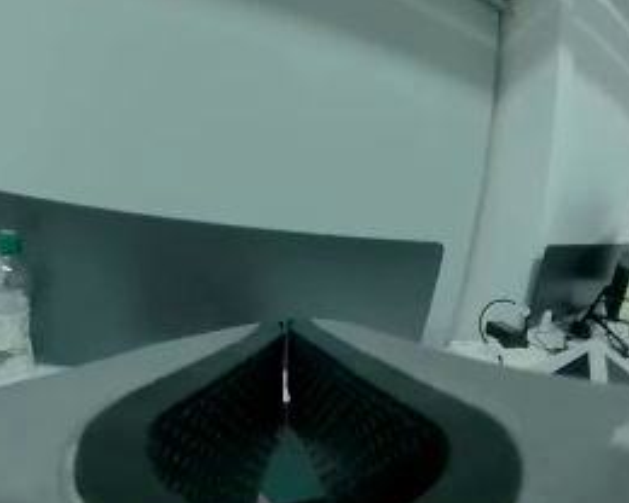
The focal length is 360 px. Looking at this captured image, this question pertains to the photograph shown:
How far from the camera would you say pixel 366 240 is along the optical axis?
64.0cm

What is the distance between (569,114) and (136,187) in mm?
1290

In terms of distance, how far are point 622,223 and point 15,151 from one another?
7.092ft

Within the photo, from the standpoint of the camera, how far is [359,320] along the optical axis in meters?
0.695

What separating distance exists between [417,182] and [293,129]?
0.405 meters

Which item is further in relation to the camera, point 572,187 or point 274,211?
point 572,187

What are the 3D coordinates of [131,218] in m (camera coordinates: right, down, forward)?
(-0.244, -0.035, 0.460)

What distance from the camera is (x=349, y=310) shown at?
0.676m

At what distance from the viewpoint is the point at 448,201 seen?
1.077 meters

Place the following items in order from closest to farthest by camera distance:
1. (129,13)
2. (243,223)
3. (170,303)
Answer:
(170,303) < (129,13) < (243,223)

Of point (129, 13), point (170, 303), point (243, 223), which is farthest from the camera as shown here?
point (243, 223)

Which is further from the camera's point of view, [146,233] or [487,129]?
[487,129]

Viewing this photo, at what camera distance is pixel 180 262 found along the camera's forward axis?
51.0 centimetres

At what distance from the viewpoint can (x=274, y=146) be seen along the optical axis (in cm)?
79.3

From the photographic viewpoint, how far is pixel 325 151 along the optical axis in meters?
0.851

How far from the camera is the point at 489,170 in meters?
1.104

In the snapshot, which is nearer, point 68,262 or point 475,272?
point 68,262

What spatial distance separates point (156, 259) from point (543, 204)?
1.006 m

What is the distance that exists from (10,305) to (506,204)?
1190 mm

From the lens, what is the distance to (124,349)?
524 millimetres

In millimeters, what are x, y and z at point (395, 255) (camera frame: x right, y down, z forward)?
(149, 9, 680)

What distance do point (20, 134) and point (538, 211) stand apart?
4.255 feet

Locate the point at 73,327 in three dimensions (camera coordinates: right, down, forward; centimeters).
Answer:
(-33.9, 12.6, 48.0)
